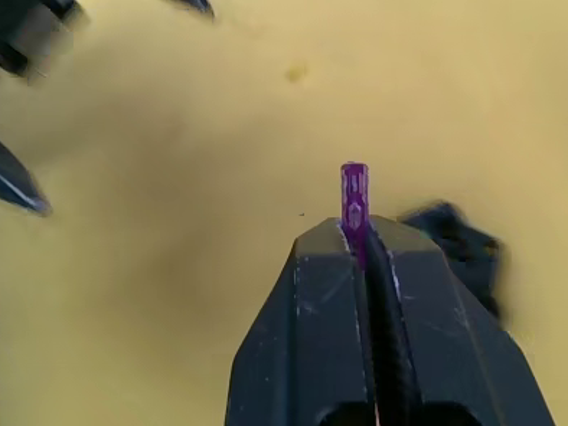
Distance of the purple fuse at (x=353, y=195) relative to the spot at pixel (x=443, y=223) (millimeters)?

116 mm

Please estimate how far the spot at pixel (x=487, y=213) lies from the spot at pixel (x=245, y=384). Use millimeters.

176 mm

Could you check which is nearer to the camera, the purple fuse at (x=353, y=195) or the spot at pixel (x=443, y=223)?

the purple fuse at (x=353, y=195)

